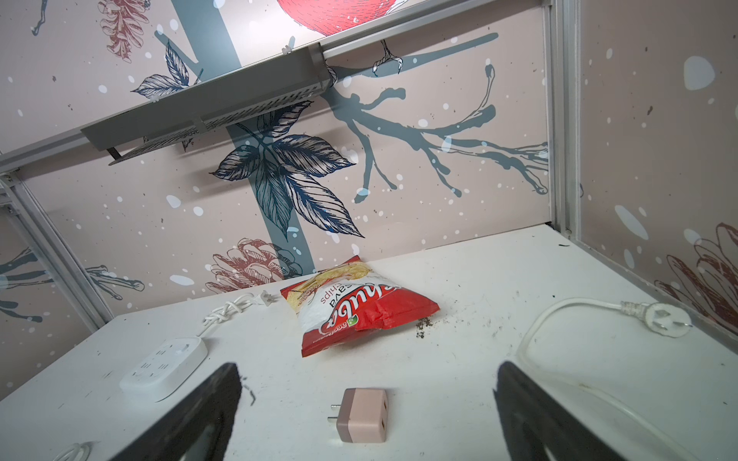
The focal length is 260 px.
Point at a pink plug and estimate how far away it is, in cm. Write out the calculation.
Position in the image: (362, 415)
Edge pixels: (337, 415), (387, 416)
Size in pixels = √((387 − 337)² + (416 − 415)²) = 50 px
True size ≈ 5.1 cm
Depth = focal length × true size ÷ size in pixels = 260 × 5.1 ÷ 50 = 26.5 cm
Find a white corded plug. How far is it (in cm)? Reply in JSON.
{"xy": [654, 317], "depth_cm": 27.4}
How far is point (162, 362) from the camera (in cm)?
41.9
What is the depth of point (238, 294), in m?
0.638
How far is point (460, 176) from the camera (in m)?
0.561
